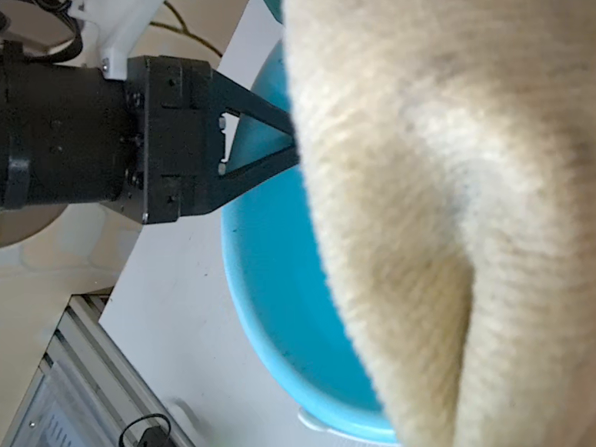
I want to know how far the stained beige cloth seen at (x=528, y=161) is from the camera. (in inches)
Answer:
2.1 in
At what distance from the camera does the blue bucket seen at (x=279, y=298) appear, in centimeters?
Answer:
30.4 cm
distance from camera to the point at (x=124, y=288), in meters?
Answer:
0.684 m
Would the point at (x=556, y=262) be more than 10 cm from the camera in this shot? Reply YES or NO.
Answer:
NO
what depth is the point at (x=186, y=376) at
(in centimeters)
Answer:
59.1 cm
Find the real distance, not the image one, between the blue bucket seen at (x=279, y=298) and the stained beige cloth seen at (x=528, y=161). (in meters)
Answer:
0.255 m
